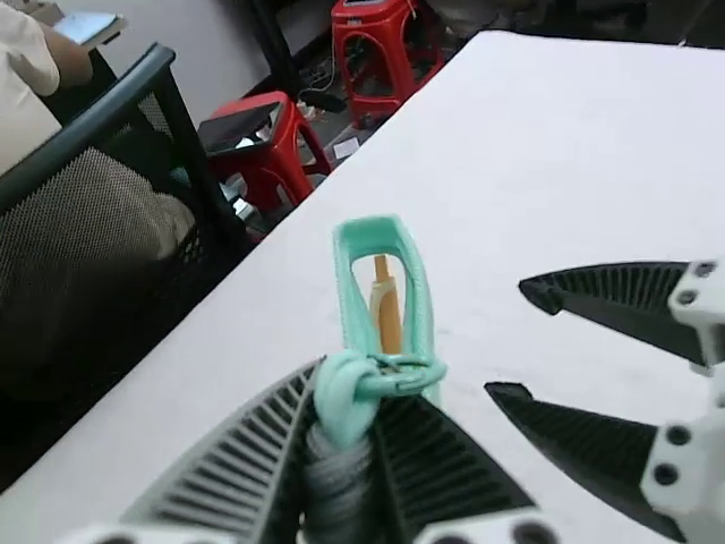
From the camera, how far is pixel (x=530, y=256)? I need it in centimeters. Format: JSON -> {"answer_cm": 45.2}
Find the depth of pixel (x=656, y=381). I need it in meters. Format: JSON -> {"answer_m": 0.350}
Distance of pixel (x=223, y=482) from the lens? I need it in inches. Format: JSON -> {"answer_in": 3.4}
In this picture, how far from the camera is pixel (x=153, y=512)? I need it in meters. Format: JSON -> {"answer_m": 0.080}
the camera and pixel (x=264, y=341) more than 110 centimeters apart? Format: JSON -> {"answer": false}
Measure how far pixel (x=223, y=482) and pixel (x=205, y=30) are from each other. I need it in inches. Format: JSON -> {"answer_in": 87.6}
